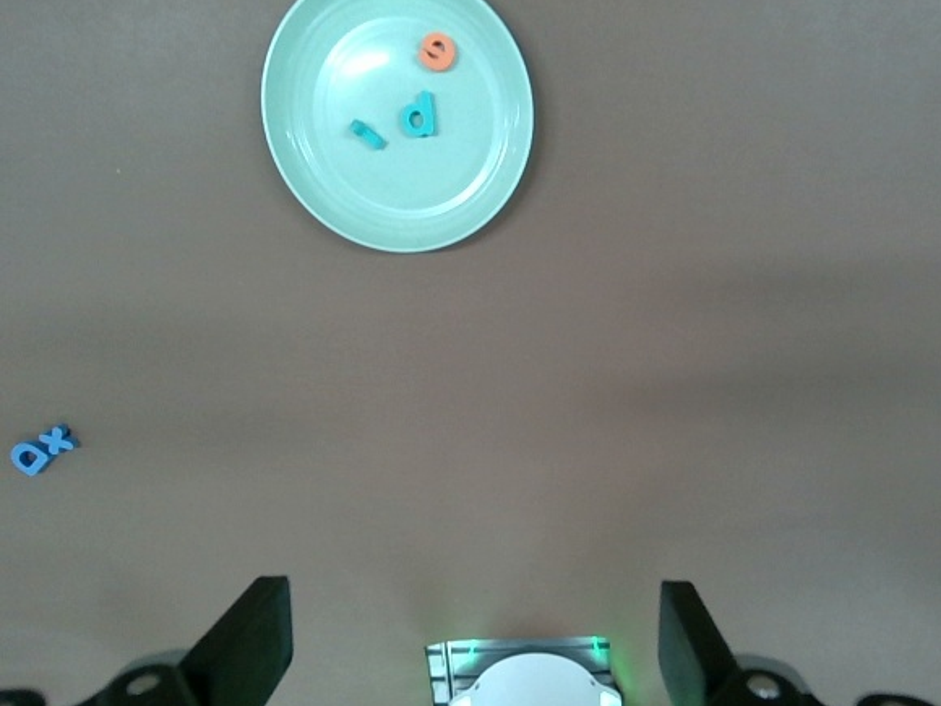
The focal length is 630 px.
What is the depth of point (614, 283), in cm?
53.0
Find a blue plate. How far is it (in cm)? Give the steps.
Location: (348, 78)
Edge pixels: (263, 113), (532, 113)
Apparent span = 532 - 263 = 269 px
True span: about 19.7 cm
Distance = focal length * true span / apparent span = 630 * 19.7 / 269 = 46.1 cm
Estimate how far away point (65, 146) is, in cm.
48.8
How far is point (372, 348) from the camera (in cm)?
54.9
